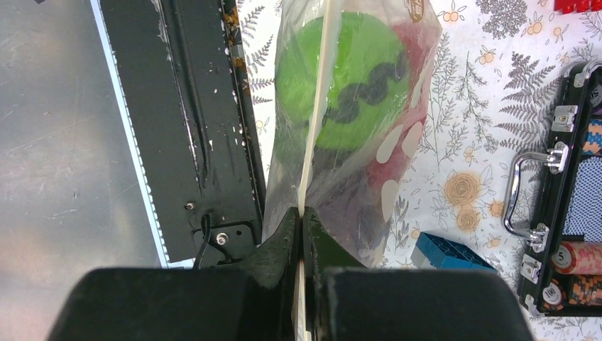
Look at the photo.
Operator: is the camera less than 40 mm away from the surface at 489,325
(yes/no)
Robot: yes
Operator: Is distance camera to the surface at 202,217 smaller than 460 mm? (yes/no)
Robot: yes
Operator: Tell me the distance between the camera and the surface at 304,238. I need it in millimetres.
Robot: 103
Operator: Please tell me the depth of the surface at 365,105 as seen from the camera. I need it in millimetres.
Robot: 157
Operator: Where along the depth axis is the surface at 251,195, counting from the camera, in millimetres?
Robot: 361
